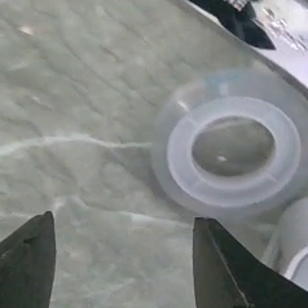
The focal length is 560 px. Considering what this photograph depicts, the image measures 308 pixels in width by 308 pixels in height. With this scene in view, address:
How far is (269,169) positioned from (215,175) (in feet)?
0.057

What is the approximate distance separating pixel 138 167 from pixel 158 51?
1.63 inches

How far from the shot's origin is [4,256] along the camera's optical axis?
108 millimetres

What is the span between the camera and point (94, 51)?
0.531 ft

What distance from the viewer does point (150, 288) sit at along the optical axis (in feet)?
0.708

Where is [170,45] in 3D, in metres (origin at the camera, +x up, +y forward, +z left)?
(0.031, 0.160, -0.005)

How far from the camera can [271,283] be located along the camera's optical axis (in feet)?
0.305

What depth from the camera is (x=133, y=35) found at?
0.522ft

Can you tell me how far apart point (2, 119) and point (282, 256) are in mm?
101

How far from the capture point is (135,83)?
167mm

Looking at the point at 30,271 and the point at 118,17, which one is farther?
the point at 118,17

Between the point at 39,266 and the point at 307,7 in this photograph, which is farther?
the point at 307,7

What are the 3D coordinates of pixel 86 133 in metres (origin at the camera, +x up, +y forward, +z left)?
(0.006, 0.177, 0.022)

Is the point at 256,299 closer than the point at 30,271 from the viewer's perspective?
Yes

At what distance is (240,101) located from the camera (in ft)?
0.548

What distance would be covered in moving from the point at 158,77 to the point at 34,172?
5.5 centimetres

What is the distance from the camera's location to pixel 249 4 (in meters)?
0.149
